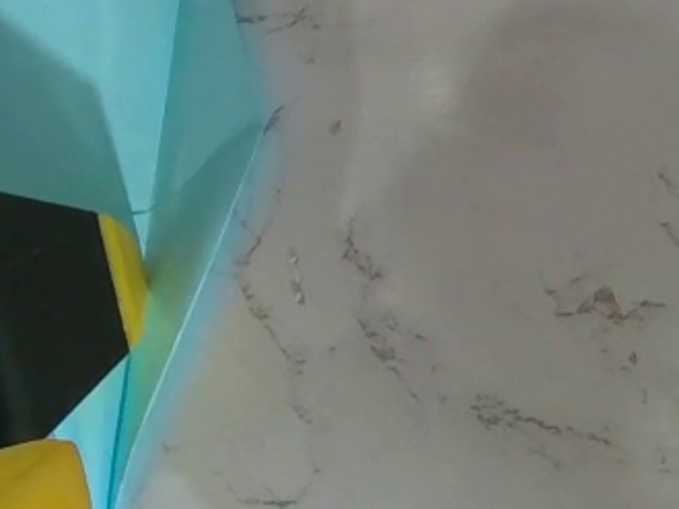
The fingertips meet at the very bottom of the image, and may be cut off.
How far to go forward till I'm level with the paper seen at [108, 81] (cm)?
15.4
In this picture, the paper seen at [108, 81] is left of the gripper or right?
left
